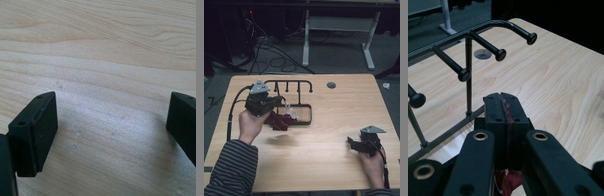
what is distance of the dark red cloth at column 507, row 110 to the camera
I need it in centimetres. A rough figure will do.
9 centimeters

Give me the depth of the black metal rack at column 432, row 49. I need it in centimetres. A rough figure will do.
16 centimeters

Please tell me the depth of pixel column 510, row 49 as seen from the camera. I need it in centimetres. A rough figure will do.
50 centimeters

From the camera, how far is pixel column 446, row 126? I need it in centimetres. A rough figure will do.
32 centimeters

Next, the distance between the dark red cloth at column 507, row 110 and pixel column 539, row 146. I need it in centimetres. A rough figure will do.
3 centimeters

